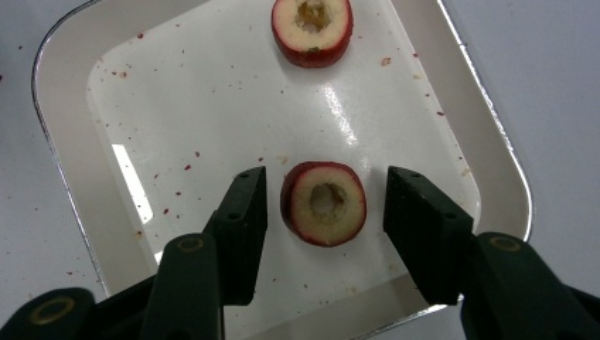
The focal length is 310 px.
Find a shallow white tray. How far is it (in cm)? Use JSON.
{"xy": [176, 102], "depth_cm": 12.7}
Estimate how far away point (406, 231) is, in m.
0.085
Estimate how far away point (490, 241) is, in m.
0.064
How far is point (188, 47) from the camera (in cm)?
12.7
